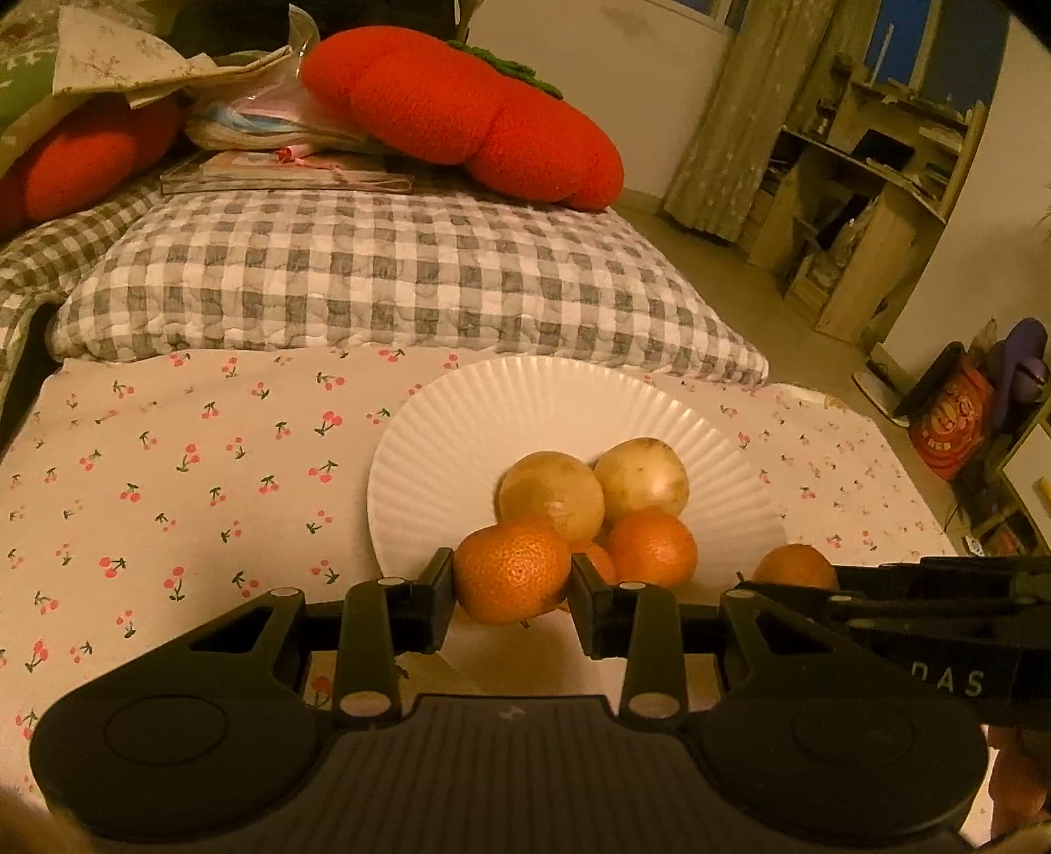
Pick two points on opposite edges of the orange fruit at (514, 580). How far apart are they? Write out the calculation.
True size: about 2.8 cm
Edge pixels: (504, 522), (521, 620)
Size in pixels = sqrt((521 - 504)^2 + (620 - 522)^2) = 99 px
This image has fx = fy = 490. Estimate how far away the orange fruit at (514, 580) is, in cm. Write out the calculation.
Depth = focal length * true size / size in pixels = 490 * 2.8 / 99 = 13.9 cm
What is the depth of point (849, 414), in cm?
44.9
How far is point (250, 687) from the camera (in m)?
0.06
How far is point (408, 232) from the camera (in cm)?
33.5
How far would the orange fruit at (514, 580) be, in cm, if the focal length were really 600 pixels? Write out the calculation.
Depth = focal length * true size / size in pixels = 600 * 2.8 / 99 = 17.0 cm
